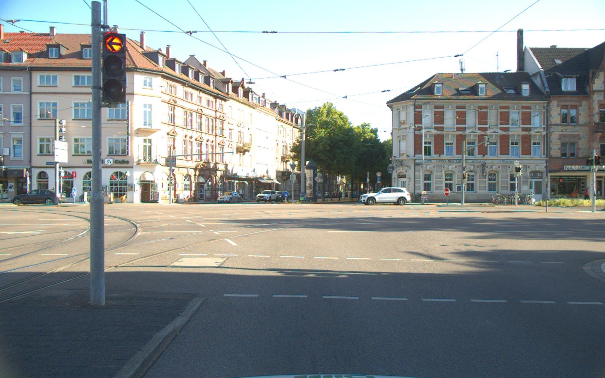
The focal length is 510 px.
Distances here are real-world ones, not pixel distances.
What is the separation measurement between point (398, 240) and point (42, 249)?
8964mm

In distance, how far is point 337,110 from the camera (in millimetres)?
70133

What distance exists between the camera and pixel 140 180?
57363mm

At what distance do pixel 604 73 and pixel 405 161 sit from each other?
2434 centimetres

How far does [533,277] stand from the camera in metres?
8.94

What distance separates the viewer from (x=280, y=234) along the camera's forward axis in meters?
15.3

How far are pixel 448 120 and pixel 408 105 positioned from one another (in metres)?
4.85

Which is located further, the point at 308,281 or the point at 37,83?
the point at 37,83

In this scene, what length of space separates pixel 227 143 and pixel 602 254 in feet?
223

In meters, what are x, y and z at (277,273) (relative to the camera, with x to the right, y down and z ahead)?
(-0.50, 1.43, 8.65)

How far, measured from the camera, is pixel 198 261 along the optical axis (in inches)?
384

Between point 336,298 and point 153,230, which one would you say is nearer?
point 336,298

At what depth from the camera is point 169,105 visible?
60787mm

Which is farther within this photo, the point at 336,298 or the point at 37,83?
the point at 37,83

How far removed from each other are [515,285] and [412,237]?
6758mm

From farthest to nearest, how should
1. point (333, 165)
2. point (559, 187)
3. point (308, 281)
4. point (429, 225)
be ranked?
1. point (333, 165)
2. point (559, 187)
3. point (429, 225)
4. point (308, 281)

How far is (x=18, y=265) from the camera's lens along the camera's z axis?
918 cm

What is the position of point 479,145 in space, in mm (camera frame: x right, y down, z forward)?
(19588, -4419, 58105)

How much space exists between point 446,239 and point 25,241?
11.5 m

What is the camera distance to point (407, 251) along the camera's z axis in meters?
11.9

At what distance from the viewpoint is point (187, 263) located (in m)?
9.40

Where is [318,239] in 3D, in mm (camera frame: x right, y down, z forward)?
(309, 1419, 14150)

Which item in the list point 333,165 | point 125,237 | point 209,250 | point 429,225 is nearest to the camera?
point 209,250
